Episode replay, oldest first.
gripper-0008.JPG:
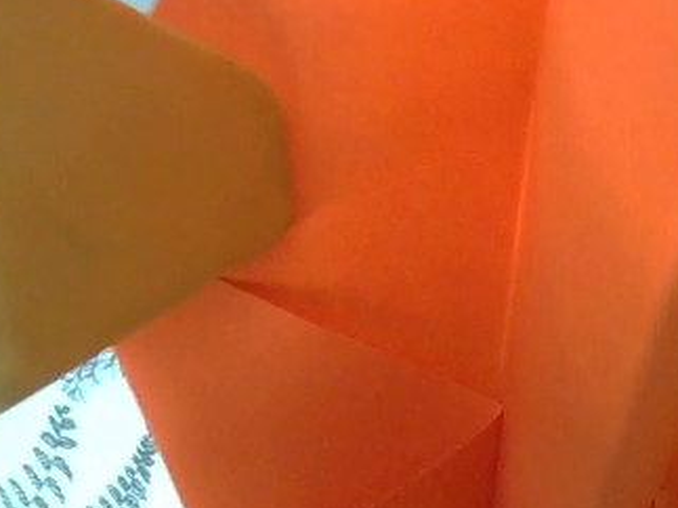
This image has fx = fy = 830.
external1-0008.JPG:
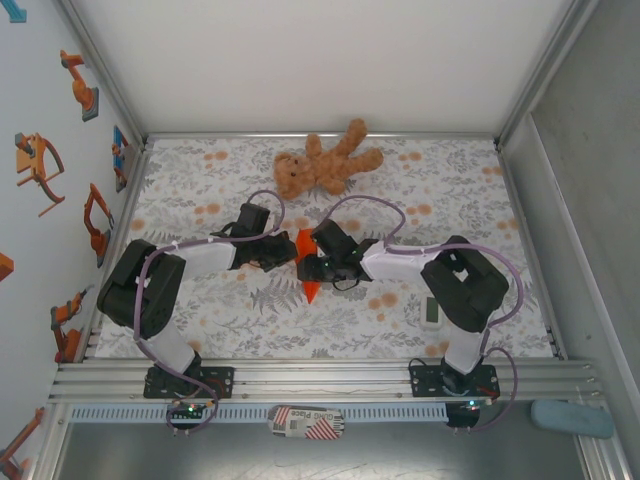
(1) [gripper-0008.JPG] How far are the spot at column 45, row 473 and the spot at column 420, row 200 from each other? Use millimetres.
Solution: ~108 mm
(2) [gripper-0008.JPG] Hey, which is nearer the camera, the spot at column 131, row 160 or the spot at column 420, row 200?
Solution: the spot at column 131, row 160
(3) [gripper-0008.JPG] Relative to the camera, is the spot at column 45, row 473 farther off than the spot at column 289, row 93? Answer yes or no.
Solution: yes
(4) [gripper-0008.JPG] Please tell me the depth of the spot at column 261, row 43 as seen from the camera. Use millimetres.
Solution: ~87 mm
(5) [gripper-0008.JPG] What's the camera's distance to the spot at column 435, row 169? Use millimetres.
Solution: ~88 mm
